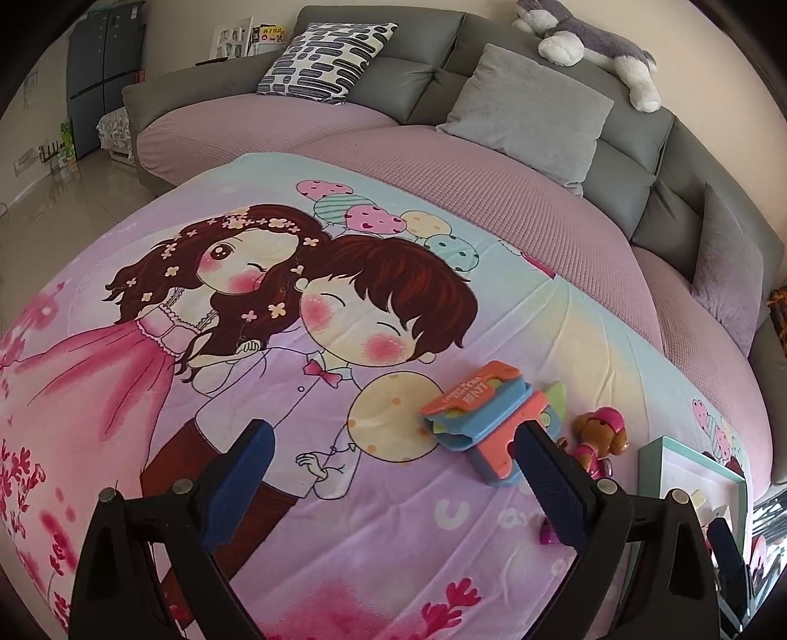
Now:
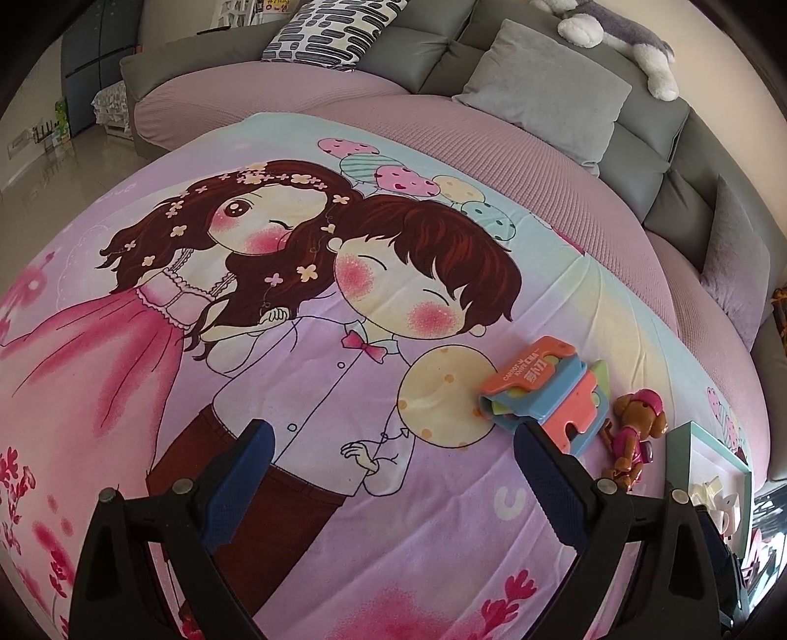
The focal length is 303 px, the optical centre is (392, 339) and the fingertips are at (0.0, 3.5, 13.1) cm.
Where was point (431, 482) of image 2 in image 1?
[373, 490]
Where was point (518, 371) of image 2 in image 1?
[458, 394]
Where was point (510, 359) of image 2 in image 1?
[456, 383]
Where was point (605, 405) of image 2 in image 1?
[557, 425]
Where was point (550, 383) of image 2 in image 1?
[487, 405]
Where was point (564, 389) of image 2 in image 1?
[503, 410]
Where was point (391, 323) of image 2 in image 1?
[347, 352]
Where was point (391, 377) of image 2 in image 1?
[344, 399]
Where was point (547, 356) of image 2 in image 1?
[490, 380]
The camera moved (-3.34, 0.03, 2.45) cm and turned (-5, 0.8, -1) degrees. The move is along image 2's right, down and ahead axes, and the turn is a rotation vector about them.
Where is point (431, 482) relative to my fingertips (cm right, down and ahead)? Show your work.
In image 1: (373, 490)
Lens distortion: too large to triangulate
Estimated depth ≈ 13.7 cm
Right of the camera ≈ 1.9 cm
Down from the camera ≈ 7.1 cm
Offset = (right, down, depth) − fingertips = (1.9, 7.1, 13.7) − (0.0, 3.5, 13.1) = (1.9, 3.6, 0.6) cm
Between the fingers? no
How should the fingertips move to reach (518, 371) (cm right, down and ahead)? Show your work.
In image 1: (458, 394)
Lens distortion: too large to triangulate
Estimated depth ≈ 15.9 cm
Right of the camera ≈ 7.1 cm
Down from the camera ≈ 1.8 cm
Offset = (right, down, depth) − fingertips = (7.1, 1.8, 15.9) − (0.0, 3.5, 13.1) = (7.1, -1.7, 2.8) cm
Between the fingers? no
